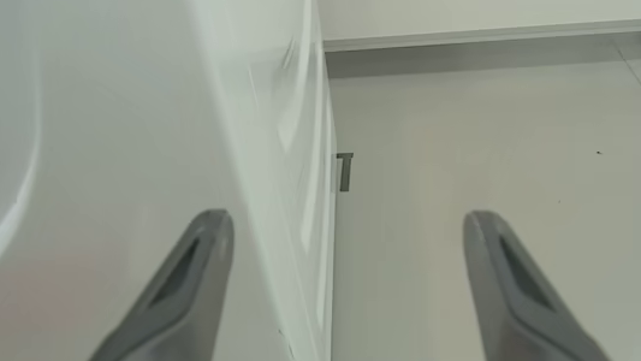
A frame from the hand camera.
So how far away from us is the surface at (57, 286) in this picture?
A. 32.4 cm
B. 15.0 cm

A

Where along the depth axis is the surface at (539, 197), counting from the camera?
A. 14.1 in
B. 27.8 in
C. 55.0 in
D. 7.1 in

B

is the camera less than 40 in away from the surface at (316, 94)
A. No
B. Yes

B

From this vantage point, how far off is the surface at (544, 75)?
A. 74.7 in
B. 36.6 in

B

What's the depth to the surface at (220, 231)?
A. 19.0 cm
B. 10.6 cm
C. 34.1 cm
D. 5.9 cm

B

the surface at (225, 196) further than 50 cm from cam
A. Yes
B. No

B

